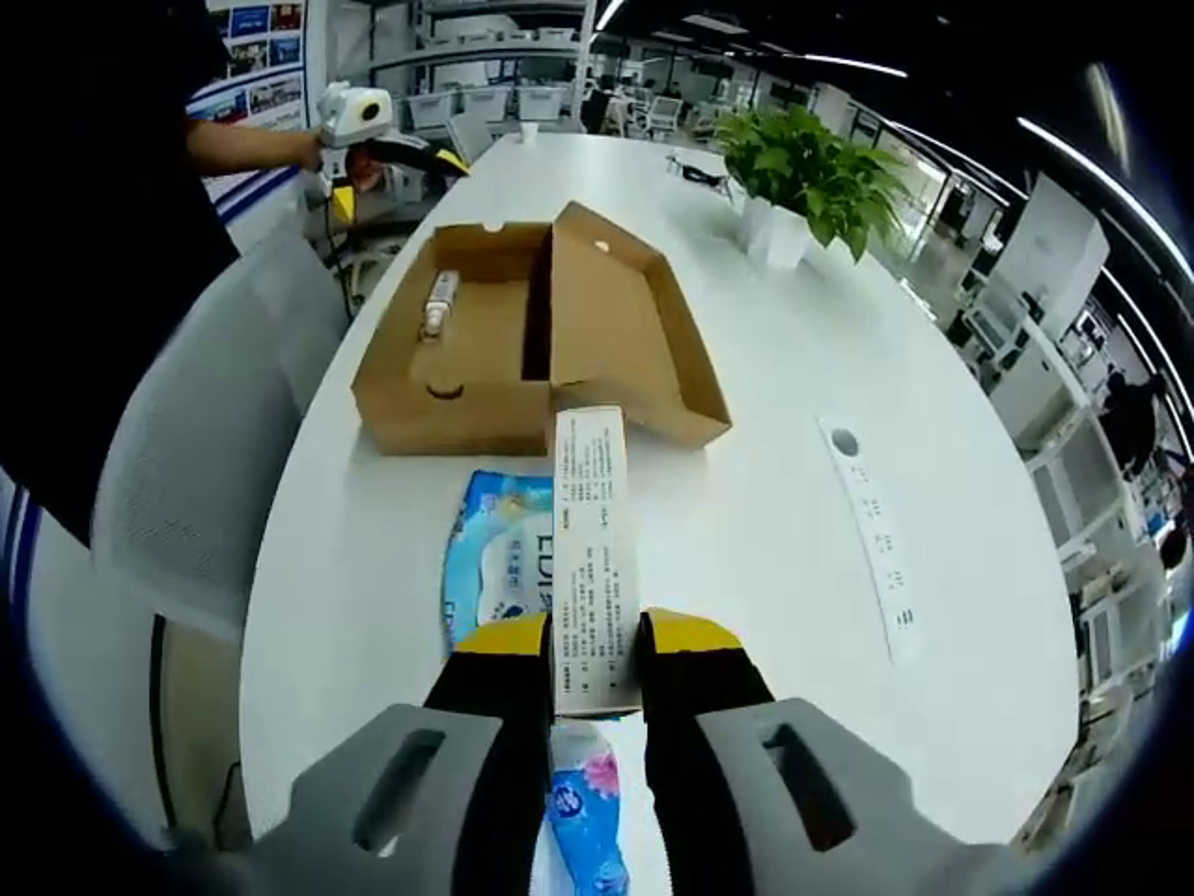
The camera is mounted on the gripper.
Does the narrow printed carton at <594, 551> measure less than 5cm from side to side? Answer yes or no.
Yes

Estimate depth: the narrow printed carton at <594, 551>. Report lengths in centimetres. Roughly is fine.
12cm

